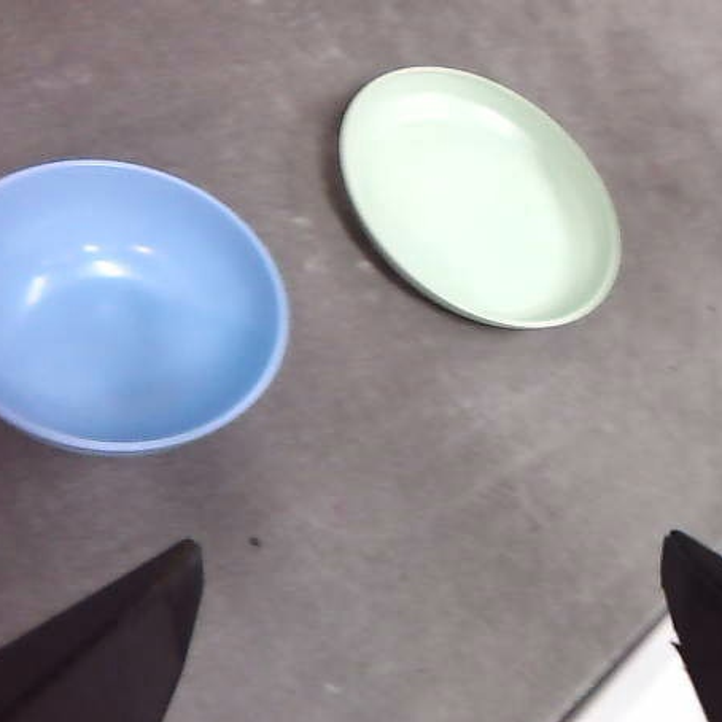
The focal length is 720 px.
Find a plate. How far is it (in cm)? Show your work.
Pixel: (479, 194)
Opposite edges: (358, 94), (598, 304)
Size in the image = sqrt((598 - 358)^2 + (304 - 94)^2) = 319 px
Actual size: about 20.1 cm
Depth = focal length * actual size / size in the image = 720 * 20.1 / 319 = 45.4 cm
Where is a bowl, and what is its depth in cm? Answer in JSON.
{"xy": [107, 304], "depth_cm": 34.0}
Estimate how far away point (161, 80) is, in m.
0.422
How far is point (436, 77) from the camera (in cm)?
49.1
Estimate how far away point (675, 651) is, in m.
0.407
